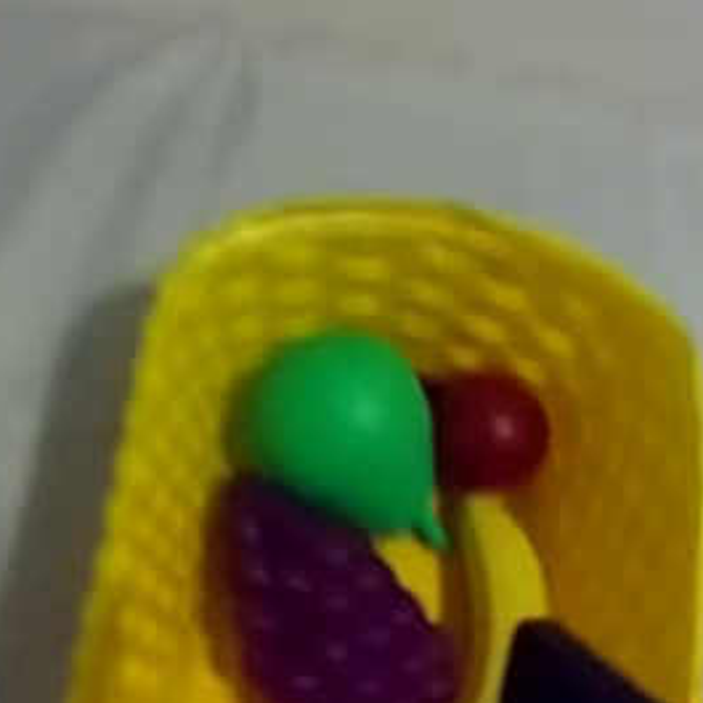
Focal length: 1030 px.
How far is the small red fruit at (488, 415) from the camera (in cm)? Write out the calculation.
Physical span ≈ 4.6 cm
Edges: (483, 372), (498, 487)
Span in pixels = √((498 − 483)² + (487 − 372)²) = 116 px
Depth = focal length × physical span ÷ span in pixels = 1030 × 4.6 ÷ 116 = 40.8 cm
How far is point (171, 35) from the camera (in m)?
0.53
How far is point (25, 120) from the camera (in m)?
0.51
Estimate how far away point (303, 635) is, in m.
0.34
